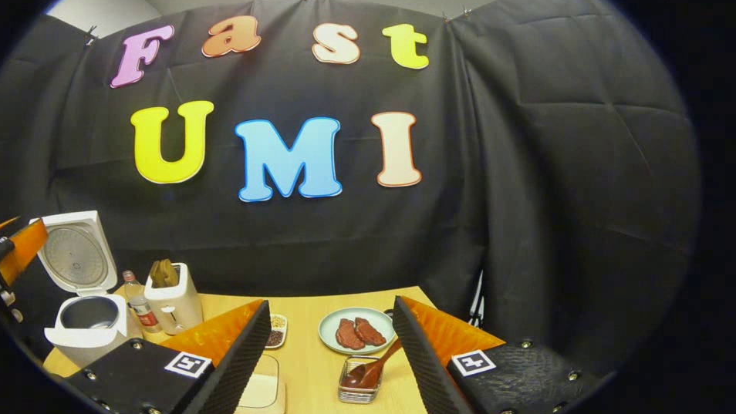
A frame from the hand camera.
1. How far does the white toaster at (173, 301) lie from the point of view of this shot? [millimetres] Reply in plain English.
About 414 mm.
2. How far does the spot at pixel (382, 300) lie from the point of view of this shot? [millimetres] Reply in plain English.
About 743 mm.
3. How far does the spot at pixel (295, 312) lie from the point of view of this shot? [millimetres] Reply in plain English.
About 649 mm.
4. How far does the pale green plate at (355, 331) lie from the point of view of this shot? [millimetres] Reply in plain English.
About 558 mm.
